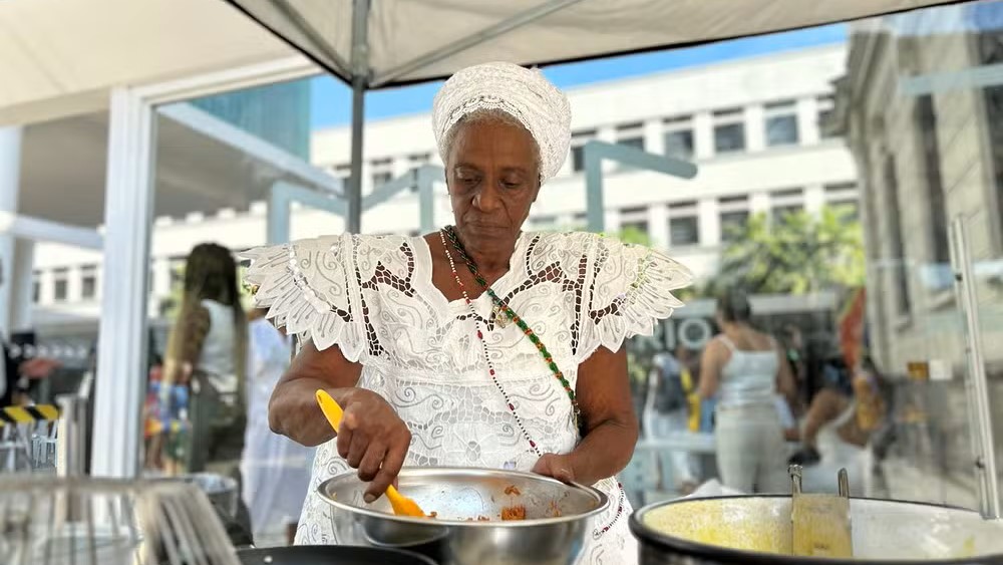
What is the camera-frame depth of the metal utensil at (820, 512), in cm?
73.8
